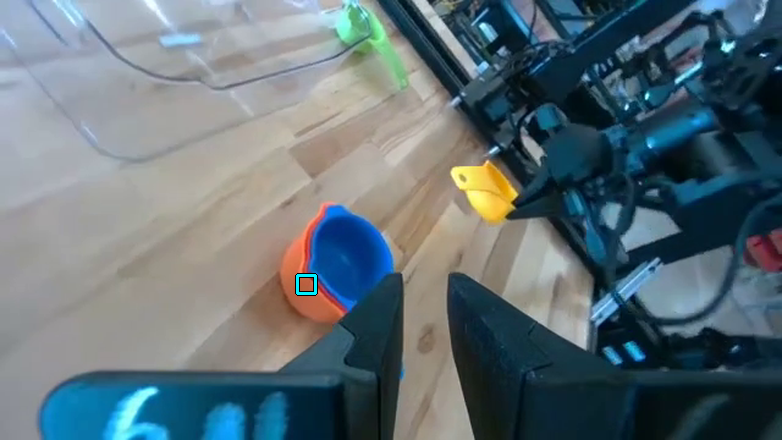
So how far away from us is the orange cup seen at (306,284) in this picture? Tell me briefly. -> 29.3 cm, roughly.
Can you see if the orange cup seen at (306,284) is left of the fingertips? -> Yep.
